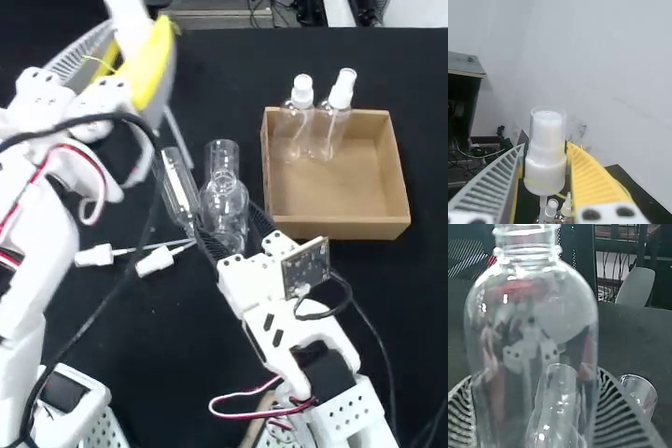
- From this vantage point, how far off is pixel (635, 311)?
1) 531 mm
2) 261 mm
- 1
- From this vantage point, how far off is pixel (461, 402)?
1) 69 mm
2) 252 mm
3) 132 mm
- 3
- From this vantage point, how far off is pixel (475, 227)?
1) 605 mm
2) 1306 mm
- 1
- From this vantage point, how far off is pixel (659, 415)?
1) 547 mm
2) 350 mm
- 2
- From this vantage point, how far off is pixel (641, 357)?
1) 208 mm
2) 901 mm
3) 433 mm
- 3
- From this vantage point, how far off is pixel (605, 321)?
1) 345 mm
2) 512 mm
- 2
